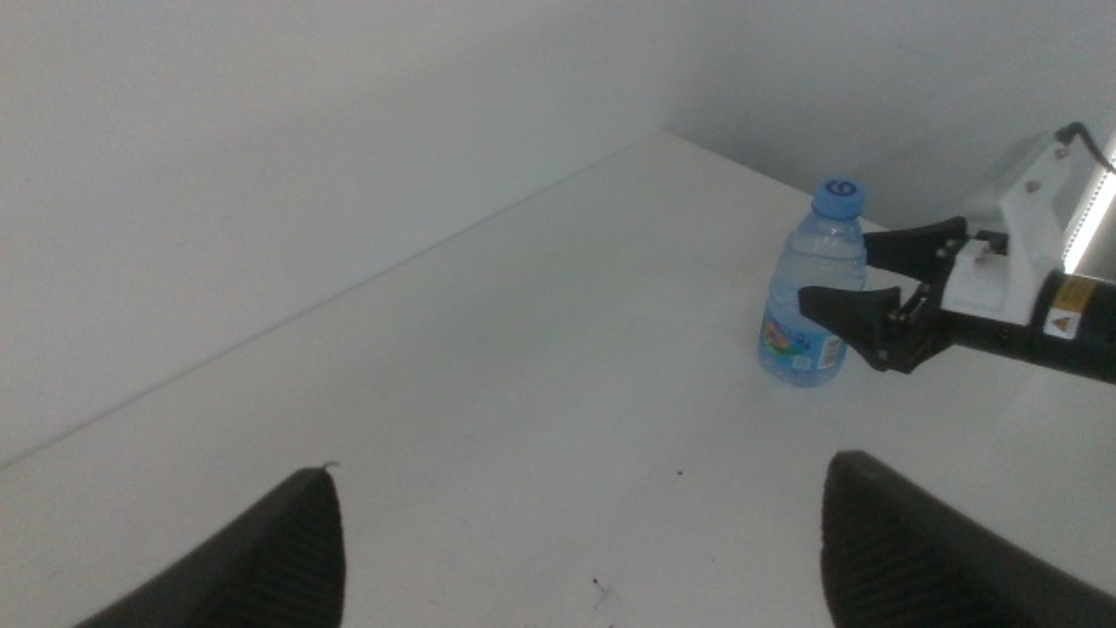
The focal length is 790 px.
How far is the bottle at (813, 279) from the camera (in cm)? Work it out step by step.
Physical size: about 5.0 cm
Endpoints: (777, 270), (849, 289)
Size in the image = sqrt((849 - 777)^2 + (289 - 270)^2) = 74 px
Depth = focal length * physical size / size in the image = 790 * 5.0 / 74 = 53.4 cm
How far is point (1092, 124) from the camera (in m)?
0.711
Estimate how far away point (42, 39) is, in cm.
47.0
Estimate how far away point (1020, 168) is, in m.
0.434
